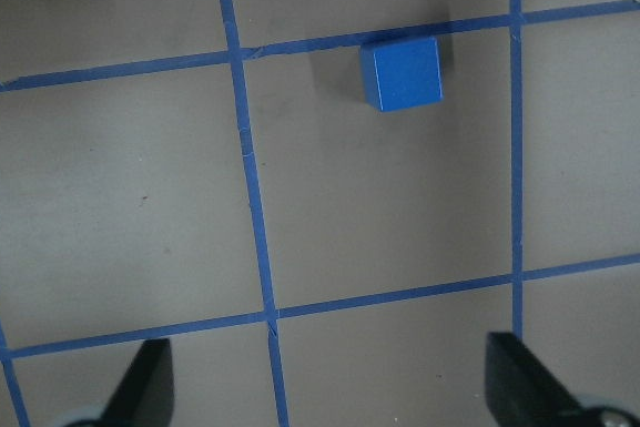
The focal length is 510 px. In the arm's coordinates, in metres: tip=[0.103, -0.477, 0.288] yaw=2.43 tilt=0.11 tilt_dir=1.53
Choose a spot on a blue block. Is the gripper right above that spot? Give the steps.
Blue block: pixel (399, 69)
Where the gripper would land: (279, 169)
Error right in the picture ≈ 0.088 m
Error up in the picture ≈ 0.084 m
Picture right, in the arm's axes = (cos(yaw), sin(yaw)) = (cos(2.43), sin(2.43)) = (-0.757, 0.653)
Picture up, in the arm's axes = (-sin(yaw), cos(yaw)) = (-0.653, -0.757)
Move = error right × picture right + error up × picture up = 0.088 × (-0.757, 0.653) + 0.084 × (-0.653, -0.757) = (-0.121, -0.006) m
Goal = tip + move = (0.103, -0.477) + (-0.121, -0.006) = (-0.018, -0.483) m
Length of the move = √((-0.121)² + (-0.006)²) = 0.121 m
Lined up (within 0.02 m)? 0.121 ≥ 0.02, so no
